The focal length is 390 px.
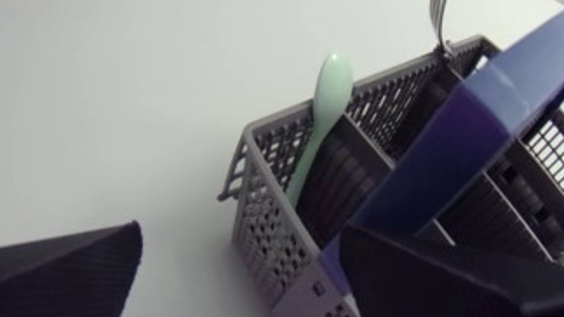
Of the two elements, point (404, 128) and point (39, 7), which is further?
point (39, 7)

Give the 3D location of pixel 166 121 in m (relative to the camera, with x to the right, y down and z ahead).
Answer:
(-0.094, -0.030, 0.312)

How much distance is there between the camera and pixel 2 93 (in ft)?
0.962

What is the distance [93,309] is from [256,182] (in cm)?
11.6

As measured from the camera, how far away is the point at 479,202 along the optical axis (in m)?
0.203

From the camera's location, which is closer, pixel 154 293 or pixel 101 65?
pixel 154 293

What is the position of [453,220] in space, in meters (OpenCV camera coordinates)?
(0.102, 0.037, 0.218)

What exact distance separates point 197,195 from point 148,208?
36 millimetres

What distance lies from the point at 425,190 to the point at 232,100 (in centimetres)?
26.4

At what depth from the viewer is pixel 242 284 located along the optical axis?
249mm

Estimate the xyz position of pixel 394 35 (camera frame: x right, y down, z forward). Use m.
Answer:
(0.138, -0.145, 0.446)

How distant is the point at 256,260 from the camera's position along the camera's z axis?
0.225 meters

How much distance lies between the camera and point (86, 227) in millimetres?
247

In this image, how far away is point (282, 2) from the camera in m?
0.442

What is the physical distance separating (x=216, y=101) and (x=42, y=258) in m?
0.285

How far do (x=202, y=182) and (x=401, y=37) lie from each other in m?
0.306

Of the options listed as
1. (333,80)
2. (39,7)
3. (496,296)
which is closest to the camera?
(496,296)

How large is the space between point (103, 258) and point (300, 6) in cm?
42.5

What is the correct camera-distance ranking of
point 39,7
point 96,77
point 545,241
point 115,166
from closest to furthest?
point 545,241 < point 115,166 < point 96,77 < point 39,7

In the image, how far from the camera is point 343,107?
0.622 ft

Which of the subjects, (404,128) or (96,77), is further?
(96,77)

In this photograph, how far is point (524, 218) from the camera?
227mm

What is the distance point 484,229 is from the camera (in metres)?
0.203
